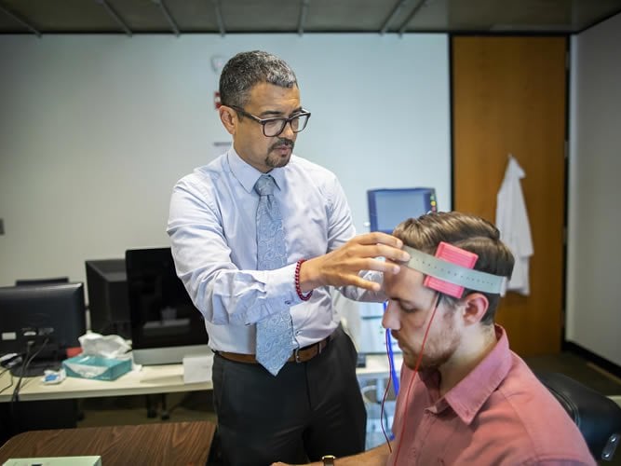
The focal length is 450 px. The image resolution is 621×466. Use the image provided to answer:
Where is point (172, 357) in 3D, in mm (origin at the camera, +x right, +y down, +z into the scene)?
(-654, 590, 2128)

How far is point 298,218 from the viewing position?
149 centimetres

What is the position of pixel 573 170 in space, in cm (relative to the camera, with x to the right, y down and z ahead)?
(234, -56, 394)

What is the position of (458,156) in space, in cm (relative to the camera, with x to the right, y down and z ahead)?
(128, -66, 383)

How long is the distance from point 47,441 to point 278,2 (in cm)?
278

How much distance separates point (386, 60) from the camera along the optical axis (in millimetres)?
3713

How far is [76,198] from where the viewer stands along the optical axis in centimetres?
367

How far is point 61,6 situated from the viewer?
303 centimetres

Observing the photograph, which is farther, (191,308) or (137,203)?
(137,203)

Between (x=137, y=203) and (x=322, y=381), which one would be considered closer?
(x=322, y=381)

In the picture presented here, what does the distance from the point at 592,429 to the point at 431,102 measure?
3.09 metres

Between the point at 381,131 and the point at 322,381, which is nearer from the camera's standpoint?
the point at 322,381

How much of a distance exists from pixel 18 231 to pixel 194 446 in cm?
312

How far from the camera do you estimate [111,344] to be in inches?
87.0

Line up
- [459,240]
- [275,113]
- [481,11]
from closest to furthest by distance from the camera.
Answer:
[459,240]
[275,113]
[481,11]

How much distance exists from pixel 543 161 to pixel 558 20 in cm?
113

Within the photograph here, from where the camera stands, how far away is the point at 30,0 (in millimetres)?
2914

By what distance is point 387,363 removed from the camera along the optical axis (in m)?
2.10

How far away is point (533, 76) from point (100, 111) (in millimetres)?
3640

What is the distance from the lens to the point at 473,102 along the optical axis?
380 centimetres

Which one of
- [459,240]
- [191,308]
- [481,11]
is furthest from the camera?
[481,11]

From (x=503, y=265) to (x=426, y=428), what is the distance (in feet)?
1.37

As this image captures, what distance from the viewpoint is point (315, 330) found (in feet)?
4.83
